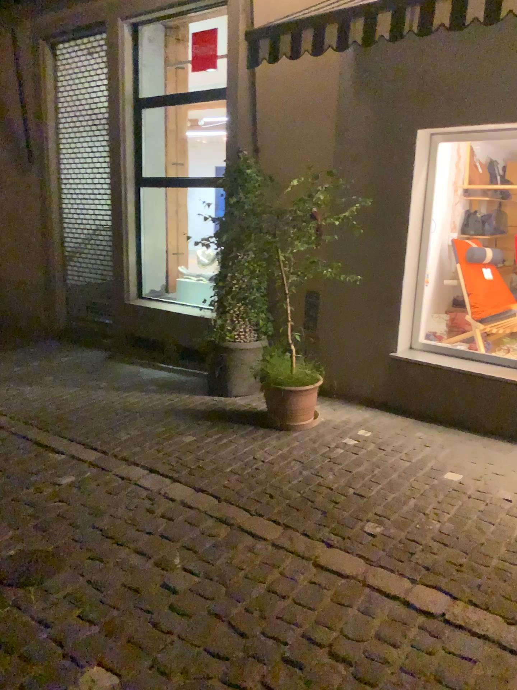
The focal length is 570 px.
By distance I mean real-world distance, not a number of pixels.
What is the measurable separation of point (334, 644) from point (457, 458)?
6.28 ft

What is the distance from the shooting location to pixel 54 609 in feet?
7.82

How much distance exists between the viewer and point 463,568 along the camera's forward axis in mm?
2689

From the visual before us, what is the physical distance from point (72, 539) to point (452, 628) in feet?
6.05

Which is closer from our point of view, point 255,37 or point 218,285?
point 255,37

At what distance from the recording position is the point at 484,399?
4227 millimetres

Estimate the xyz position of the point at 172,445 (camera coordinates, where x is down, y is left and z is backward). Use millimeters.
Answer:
(777, 616, -4148)

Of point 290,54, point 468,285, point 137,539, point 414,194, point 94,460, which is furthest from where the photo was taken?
point 468,285

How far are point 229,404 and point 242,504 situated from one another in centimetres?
156

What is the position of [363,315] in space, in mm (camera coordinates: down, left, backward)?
(-188, -905, -4883)

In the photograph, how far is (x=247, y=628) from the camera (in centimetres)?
233

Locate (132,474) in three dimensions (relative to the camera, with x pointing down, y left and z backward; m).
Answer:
(0.88, 0.81, -3.68)

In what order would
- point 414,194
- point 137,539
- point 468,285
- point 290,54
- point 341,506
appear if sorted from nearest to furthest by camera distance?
point 137,539, point 341,506, point 290,54, point 414,194, point 468,285

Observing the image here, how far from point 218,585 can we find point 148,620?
0.37 metres

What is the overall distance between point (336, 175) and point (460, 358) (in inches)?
71.2

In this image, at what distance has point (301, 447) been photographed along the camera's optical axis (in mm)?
4051

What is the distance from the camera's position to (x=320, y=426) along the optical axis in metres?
4.44

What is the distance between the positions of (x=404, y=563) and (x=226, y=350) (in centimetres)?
246

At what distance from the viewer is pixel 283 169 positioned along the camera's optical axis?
4.90 m

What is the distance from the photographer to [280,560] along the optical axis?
110 inches

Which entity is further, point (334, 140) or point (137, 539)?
point (334, 140)

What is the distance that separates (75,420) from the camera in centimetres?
463

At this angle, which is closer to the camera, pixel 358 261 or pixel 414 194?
pixel 414 194
